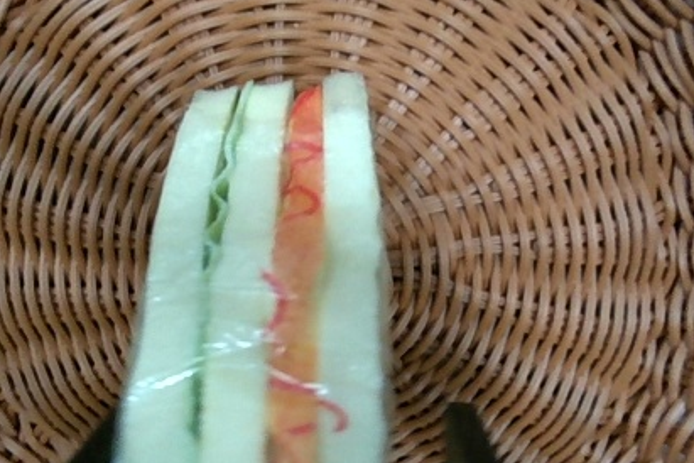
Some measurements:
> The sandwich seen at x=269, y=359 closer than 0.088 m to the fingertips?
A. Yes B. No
A. Yes
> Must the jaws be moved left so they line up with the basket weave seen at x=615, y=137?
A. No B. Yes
A. No
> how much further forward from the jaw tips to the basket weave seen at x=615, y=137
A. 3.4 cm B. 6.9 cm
A. 3.4 cm
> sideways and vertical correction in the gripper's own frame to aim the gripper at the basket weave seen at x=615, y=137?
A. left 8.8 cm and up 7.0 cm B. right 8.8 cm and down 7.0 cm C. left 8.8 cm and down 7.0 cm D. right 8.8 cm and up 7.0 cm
D. right 8.8 cm and up 7.0 cm
